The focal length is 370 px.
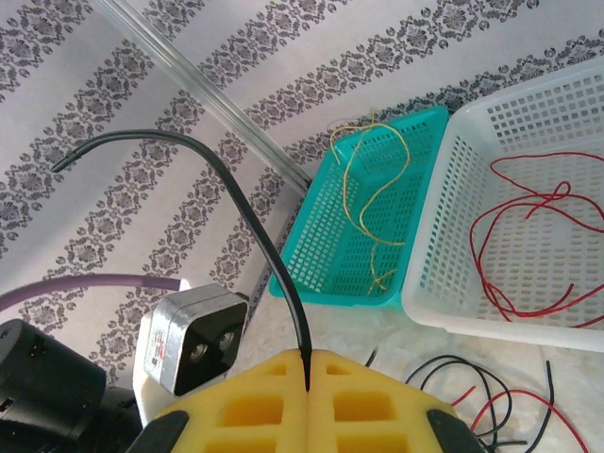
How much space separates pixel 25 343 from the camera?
193 millimetres

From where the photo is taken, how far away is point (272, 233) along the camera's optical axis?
0.945m

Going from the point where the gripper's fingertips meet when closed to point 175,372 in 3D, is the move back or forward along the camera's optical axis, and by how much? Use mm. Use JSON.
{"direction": "forward", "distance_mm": 67}

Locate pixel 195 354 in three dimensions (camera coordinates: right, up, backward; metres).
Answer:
(-0.048, -0.056, -0.167)

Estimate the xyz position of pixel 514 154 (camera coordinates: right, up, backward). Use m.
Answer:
(0.320, 0.115, -0.554)

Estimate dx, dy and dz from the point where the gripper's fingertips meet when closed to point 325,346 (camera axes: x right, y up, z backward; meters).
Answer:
(0.037, -0.159, -0.525)

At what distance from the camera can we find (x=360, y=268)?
65.5 cm

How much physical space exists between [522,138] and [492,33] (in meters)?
0.153

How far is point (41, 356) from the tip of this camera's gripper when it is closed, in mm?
177

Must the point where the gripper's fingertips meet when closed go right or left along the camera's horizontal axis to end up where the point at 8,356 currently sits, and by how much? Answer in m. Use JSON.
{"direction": "left", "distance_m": 0.147}

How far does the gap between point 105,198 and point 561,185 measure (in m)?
0.723

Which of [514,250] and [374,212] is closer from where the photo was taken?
[514,250]

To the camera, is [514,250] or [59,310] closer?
[514,250]

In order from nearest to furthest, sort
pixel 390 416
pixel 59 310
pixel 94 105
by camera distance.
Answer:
1. pixel 390 416
2. pixel 59 310
3. pixel 94 105

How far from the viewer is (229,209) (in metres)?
0.867

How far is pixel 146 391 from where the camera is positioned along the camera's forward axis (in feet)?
0.559

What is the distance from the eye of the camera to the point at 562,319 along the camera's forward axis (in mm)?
401

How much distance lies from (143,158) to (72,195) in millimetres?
151

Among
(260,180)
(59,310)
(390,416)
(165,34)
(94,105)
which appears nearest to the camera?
(390,416)

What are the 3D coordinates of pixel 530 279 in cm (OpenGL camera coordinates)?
(27.7, -6.0, -44.6)

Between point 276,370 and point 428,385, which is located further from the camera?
point 428,385

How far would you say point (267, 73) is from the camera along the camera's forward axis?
735 millimetres

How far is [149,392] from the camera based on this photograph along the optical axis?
17.1 centimetres

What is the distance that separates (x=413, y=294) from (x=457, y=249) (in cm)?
11.0

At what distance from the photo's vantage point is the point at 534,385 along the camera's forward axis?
39.1cm

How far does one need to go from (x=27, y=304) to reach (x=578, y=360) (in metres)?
0.768

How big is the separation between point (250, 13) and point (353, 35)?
0.184 meters
